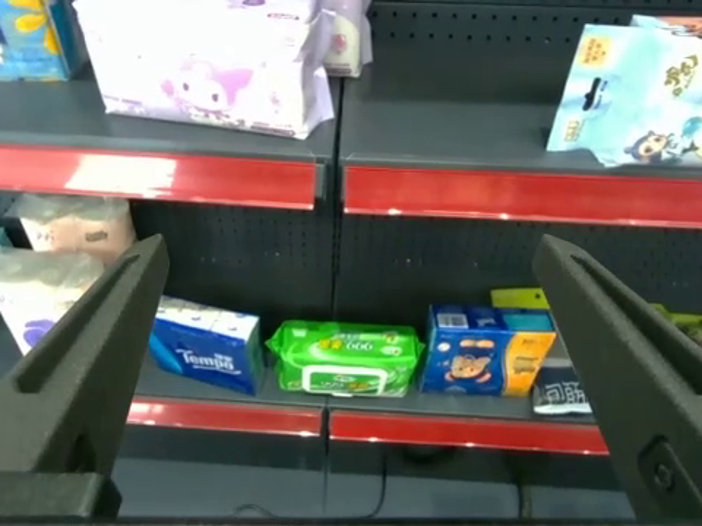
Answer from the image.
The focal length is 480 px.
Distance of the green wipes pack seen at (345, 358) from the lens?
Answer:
roughly 622 millimeters
